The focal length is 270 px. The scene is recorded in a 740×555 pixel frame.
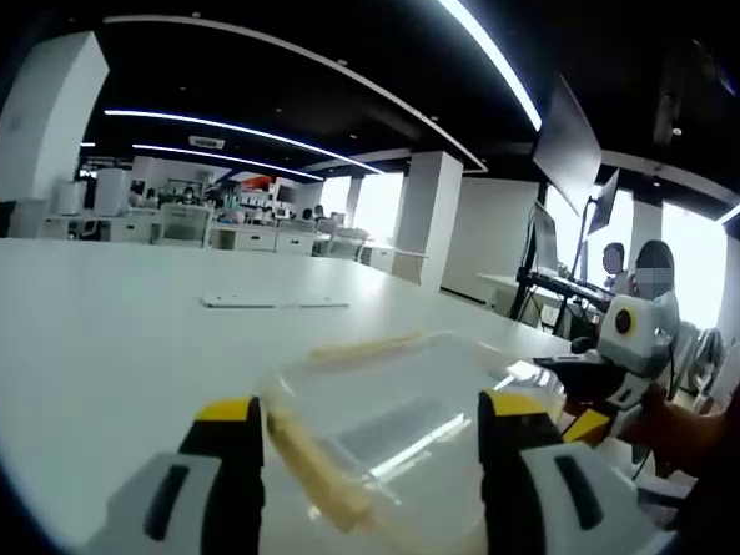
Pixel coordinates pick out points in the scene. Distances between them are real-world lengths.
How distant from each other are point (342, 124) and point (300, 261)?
406.4cm

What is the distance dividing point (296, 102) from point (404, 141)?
2.12 meters

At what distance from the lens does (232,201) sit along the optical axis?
4.93 m

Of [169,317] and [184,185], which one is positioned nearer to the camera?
[169,317]

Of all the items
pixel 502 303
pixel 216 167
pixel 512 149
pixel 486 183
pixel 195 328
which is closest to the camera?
pixel 195 328

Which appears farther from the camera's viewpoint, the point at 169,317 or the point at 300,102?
the point at 300,102

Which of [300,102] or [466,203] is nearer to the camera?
[300,102]

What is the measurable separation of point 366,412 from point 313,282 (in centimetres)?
50.1

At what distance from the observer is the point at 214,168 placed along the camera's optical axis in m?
5.48

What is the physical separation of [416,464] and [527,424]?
0.14 meters

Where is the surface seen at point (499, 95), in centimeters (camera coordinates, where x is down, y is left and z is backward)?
(-222.4, -159.9, -235.3)

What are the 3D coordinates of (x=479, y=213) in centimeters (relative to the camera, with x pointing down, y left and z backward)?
(-125.5, -217.5, -478.5)

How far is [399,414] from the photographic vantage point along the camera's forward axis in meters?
0.23

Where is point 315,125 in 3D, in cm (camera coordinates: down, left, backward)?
(-277.8, 99.7, -415.5)

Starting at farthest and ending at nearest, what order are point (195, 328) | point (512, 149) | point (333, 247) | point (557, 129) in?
point (512, 149), point (333, 247), point (557, 129), point (195, 328)

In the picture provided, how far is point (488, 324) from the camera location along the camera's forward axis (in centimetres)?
60.0

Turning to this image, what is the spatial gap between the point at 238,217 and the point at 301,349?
3077mm

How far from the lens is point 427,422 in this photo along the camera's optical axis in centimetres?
22.0

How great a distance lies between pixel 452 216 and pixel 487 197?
3.081 feet

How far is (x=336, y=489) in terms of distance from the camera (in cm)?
6.8

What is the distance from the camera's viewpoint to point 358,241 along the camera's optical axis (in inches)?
116.87

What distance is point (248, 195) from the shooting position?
510.5 cm

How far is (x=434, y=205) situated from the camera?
425.0cm
